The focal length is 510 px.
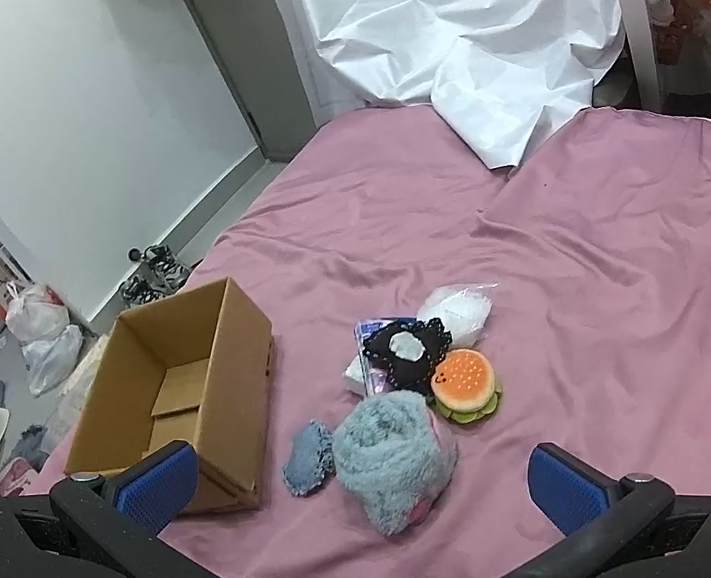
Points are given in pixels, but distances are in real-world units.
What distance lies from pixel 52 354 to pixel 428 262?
1.315m

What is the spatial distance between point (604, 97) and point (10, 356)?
199.8 cm

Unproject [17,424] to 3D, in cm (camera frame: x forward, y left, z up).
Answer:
(132.4, 106.0, -40.7)

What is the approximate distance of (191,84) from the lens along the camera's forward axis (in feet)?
5.251

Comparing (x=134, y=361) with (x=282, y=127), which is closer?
(x=134, y=361)

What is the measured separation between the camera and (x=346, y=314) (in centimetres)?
51.3

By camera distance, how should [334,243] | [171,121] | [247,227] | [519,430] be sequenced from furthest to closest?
[171,121] → [247,227] → [334,243] → [519,430]

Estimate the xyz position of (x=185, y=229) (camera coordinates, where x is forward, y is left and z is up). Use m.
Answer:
(1.685, 0.576, 0.207)

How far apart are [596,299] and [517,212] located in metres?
0.151

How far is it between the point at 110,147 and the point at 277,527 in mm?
1396

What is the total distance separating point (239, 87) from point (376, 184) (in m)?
1.280

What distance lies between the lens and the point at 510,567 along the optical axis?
0.945 feet

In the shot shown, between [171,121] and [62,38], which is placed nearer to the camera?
[62,38]

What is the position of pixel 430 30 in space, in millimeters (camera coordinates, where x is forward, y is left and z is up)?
(821, -130, 454)

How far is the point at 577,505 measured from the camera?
0.096m

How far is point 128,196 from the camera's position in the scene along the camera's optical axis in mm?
1501

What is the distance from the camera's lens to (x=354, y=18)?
0.817 meters

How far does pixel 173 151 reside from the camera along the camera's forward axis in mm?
1606

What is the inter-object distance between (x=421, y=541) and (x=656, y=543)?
27.9cm

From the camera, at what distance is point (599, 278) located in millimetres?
421

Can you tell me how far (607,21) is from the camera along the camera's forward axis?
2.042 ft

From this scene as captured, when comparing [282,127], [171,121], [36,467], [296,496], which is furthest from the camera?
[282,127]
